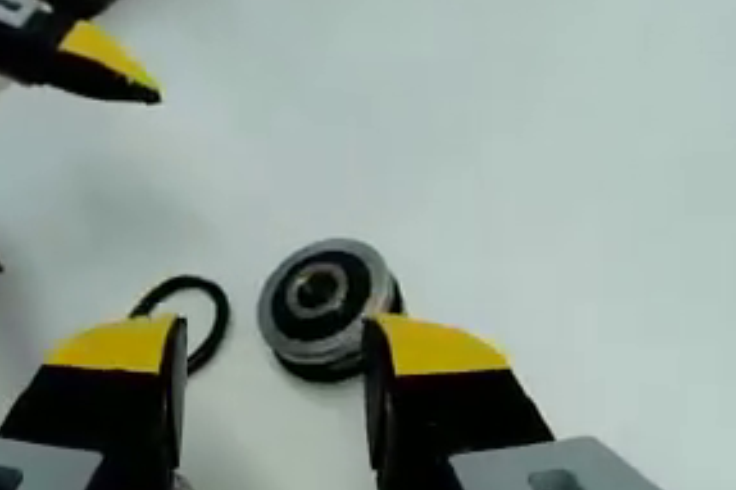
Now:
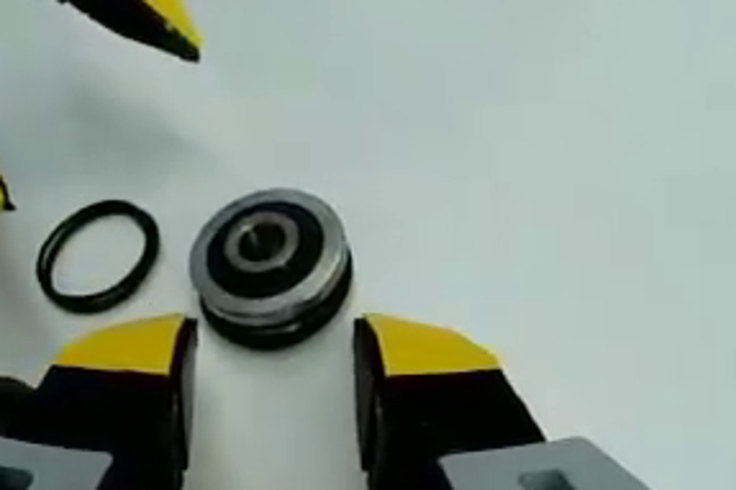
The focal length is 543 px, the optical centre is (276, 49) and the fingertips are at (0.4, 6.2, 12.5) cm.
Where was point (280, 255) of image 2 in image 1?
[334, 298]
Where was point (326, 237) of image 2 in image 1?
[372, 275]
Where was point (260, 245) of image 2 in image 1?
[315, 292]
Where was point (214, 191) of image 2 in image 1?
[267, 251]
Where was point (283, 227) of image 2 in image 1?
[333, 273]
